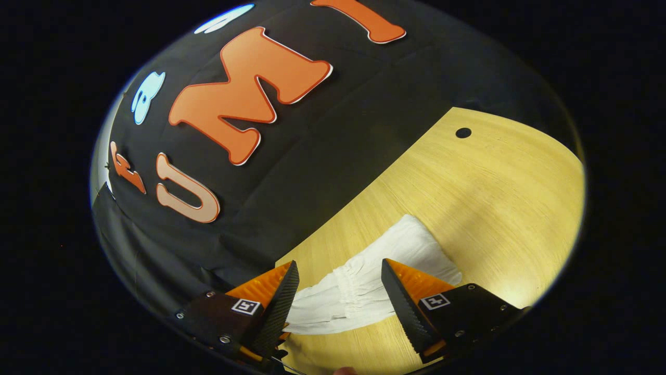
Could you check which is nearer to the camera, the trousers seen at (x=364, y=281) or point (x=286, y=188)?
a. point (x=286, y=188)
b. the trousers seen at (x=364, y=281)
Answer: b.
Quick one: depth of point (x=404, y=219)?
a. 39 cm
b. 153 cm
c. 97 cm
d. 61 cm
Answer: a.
i need the depth for point (x=365, y=214)
a. 14 cm
b. 55 cm
c. 28 cm
d. 108 cm
Answer: b.
In this picture, how far from the camera is point (x=261, y=259)?
a. 177 cm
b. 110 cm
c. 68 cm
Answer: c.
which one closer to camera, point (x=203, y=203) or point (x=204, y=236)?
a. point (x=204, y=236)
b. point (x=203, y=203)
Answer: b.
How far off is point (x=309, y=263) from whoever took this picture?
a. 60 cm
b. 98 cm
Answer: a.
